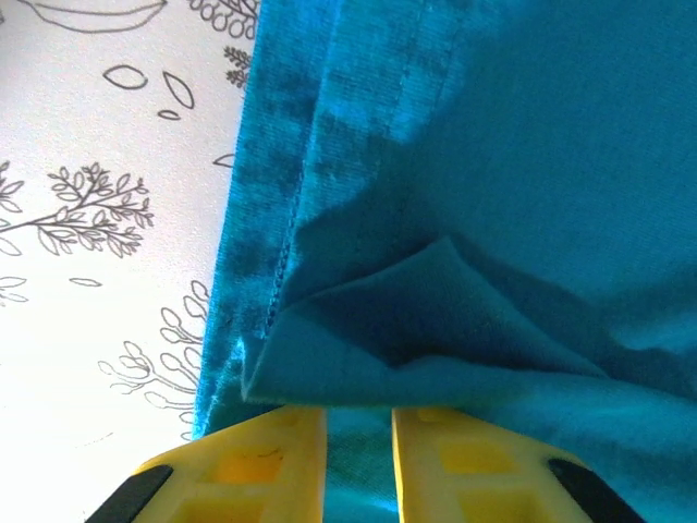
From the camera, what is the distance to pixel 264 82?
7.2 centimetres

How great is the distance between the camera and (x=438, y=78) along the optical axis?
0.074 m

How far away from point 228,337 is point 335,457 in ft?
0.124

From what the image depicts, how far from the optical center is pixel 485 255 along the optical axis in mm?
86

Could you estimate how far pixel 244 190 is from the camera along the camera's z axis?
0.078 m

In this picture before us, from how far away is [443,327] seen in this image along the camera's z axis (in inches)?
3.42

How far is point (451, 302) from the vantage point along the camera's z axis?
3.37 inches

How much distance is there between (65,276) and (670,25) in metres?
0.121

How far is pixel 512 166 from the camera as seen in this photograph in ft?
0.262

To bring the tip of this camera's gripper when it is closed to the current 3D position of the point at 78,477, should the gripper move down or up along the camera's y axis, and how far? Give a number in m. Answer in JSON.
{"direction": "down", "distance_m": 0.018}

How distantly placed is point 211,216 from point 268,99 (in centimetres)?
2.4

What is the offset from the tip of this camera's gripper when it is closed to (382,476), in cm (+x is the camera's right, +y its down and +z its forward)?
(0.5, 1.6, 0.6)

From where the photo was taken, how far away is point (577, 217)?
0.277 ft

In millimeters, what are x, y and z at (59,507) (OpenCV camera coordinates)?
(-74, 62, 106)

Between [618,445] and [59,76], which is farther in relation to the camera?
[618,445]

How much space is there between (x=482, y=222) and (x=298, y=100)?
42mm

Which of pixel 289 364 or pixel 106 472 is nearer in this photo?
pixel 289 364

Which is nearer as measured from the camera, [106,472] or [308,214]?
[308,214]

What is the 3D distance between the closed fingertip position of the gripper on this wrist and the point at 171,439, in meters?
0.046

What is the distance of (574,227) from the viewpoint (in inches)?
3.35

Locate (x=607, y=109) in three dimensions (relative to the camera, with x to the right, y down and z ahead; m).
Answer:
(0.048, -0.029, 0.078)

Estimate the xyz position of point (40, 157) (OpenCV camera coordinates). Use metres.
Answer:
(-0.055, -0.019, 0.074)

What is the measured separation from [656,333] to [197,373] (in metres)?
0.102

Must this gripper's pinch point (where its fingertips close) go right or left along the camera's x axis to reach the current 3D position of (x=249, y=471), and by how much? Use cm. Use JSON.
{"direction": "left", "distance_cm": 1.9}
